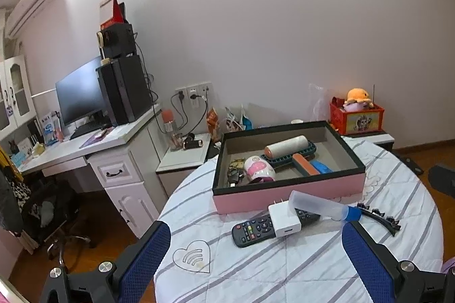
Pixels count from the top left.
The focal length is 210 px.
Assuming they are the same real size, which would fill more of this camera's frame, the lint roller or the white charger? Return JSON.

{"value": "the white charger"}

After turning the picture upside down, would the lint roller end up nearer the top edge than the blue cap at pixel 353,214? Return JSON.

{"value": "no"}

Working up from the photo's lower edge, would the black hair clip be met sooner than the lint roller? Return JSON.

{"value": "yes"}

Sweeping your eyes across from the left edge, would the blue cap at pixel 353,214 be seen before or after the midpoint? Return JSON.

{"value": "after"}

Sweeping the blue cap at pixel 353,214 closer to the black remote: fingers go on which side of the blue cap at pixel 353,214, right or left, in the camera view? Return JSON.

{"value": "right"}

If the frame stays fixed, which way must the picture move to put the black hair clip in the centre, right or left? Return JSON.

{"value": "left"}

